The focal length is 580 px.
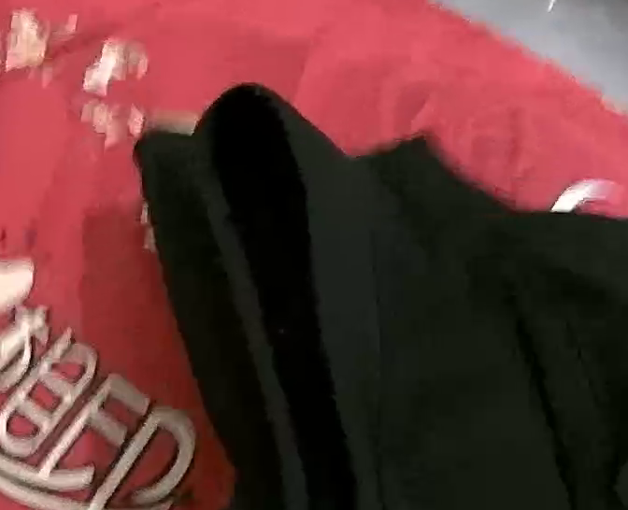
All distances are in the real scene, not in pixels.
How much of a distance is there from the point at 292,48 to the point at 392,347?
0.203 meters

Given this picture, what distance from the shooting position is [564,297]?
0.171 m

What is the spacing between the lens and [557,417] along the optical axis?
0.484ft

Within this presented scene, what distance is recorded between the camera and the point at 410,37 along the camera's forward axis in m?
0.358

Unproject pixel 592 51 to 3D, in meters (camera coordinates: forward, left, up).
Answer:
(2.087, -1.139, 0.870)

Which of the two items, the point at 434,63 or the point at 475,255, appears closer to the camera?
the point at 475,255

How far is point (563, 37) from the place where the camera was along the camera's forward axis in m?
2.064

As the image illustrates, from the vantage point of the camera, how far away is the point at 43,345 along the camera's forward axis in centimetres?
16.4

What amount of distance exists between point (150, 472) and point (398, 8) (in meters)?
0.361

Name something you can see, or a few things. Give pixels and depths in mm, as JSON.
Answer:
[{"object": "bunched black pants", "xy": [416, 332], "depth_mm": 153}]

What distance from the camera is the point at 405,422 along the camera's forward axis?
0.448 feet

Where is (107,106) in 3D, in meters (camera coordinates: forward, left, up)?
(0.236, 0.089, 0.067)

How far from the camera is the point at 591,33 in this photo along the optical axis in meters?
2.244

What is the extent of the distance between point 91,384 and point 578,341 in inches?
5.87

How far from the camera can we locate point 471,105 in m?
0.310

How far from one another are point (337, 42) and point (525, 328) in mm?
210

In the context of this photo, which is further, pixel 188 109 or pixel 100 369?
pixel 188 109

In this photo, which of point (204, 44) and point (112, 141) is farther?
point (204, 44)
